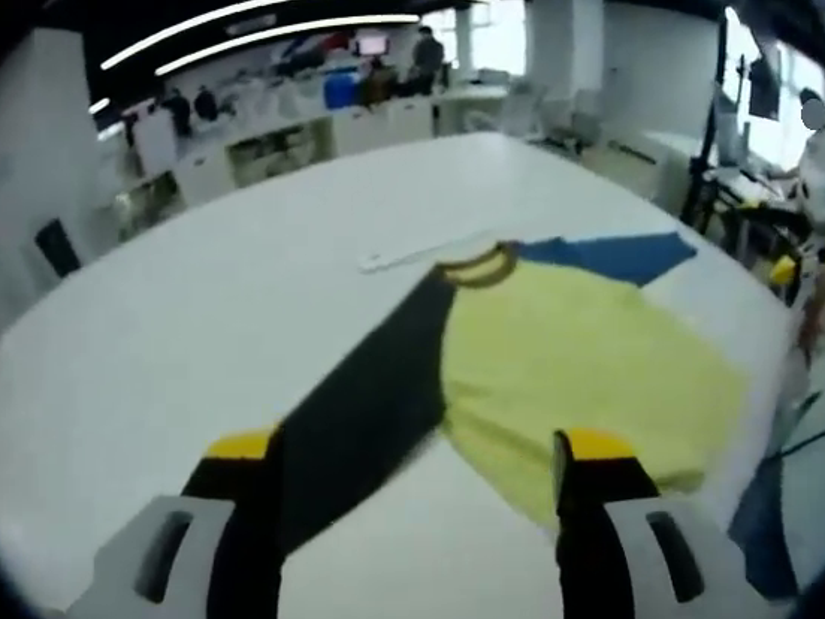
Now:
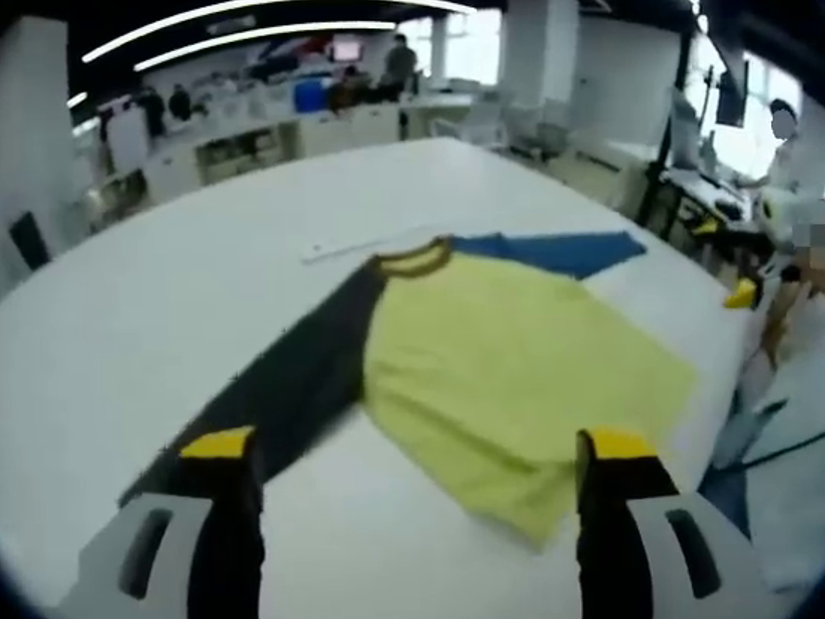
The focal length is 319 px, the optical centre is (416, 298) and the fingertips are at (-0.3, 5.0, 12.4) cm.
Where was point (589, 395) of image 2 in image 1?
[655, 410]
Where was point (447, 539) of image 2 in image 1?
[526, 560]
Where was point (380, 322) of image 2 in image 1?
[451, 337]
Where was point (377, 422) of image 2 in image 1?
[457, 446]
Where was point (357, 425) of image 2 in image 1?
[438, 450]
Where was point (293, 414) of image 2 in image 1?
[370, 439]
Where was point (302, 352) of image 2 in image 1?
[375, 370]
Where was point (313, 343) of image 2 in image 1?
[385, 360]
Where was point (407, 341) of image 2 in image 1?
[479, 357]
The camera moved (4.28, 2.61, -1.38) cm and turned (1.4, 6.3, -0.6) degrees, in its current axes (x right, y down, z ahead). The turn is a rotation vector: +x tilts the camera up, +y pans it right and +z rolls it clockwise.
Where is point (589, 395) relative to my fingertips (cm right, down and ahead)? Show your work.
In image 1: (655, 410)
Lens distortion: too large to triangulate
Depth by eye ≈ 29.7 cm
Right of the camera ≈ 18.8 cm
Down from the camera ≈ 10.5 cm
From the fingertips = (right, down, depth) − fingertips = (18.8, 10.5, 29.7) − (-0.3, 5.0, 12.4) = (19.1, 5.5, 17.3) cm
Between the fingers? no
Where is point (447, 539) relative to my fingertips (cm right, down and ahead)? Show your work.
In image 1: (526, 560)
Lens distortion: too large to triangulate
Depth by eye ≈ 19.7 cm
Right of the camera ≈ 2.4 cm
Down from the camera ≈ 18.9 cm
From the fingertips = (right, down, depth) − fingertips = (2.4, 18.9, 19.7) − (-0.3, 5.0, 12.4) = (2.7, 13.9, 7.3) cm
Between the fingers? no
